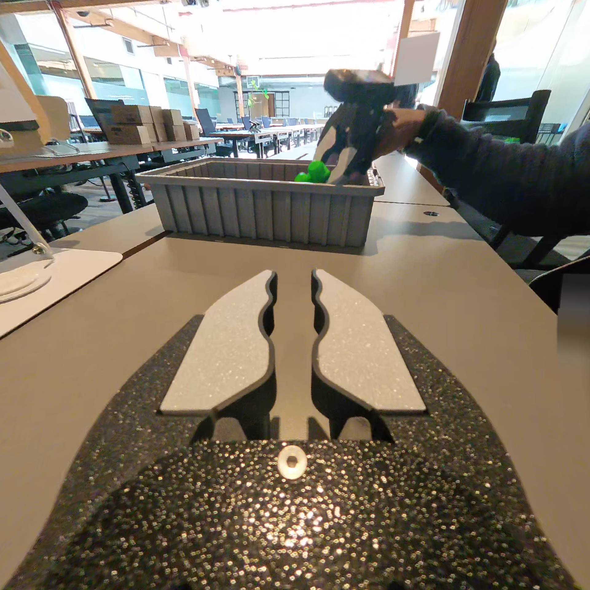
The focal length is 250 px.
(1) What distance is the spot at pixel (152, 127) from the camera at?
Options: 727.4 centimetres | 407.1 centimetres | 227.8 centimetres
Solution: 227.8 centimetres
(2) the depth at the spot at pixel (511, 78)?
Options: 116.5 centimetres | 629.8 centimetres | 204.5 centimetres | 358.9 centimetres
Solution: 358.9 centimetres
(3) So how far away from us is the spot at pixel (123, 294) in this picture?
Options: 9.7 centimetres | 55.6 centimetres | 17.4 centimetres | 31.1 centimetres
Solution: 31.1 centimetres
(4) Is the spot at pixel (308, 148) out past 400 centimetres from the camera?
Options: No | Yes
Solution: No
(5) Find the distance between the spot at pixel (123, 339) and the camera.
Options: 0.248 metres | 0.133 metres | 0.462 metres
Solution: 0.248 metres
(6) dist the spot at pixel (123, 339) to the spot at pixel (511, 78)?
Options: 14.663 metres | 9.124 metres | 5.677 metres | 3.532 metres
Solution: 5.677 metres
